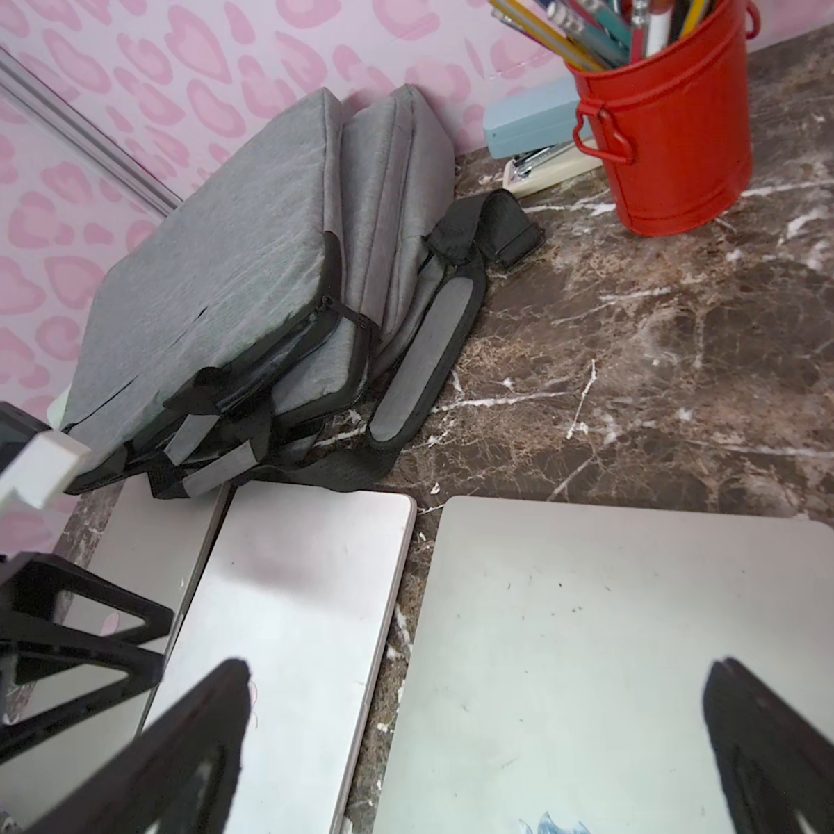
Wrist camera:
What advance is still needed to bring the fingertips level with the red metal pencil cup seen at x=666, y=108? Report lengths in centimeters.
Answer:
23.9 centimeters
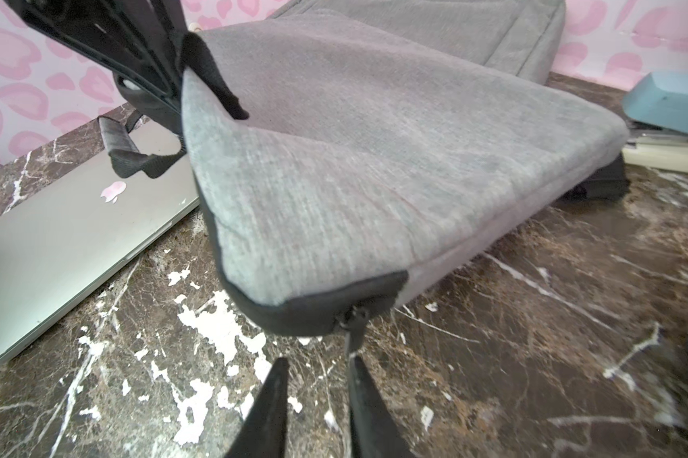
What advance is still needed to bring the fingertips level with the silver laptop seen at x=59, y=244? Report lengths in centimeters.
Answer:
19.3 centimeters
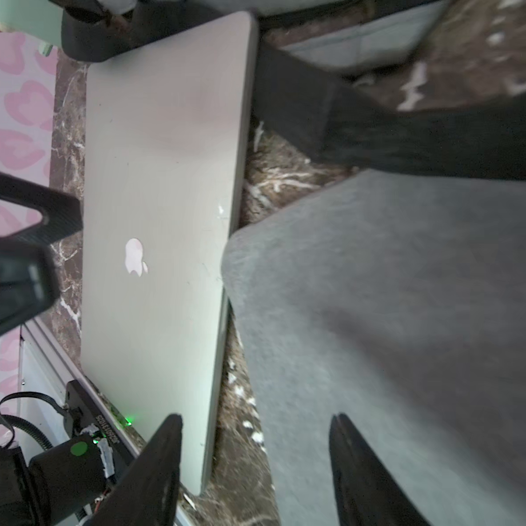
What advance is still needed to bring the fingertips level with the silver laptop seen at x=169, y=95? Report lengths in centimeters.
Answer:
17.8 centimeters
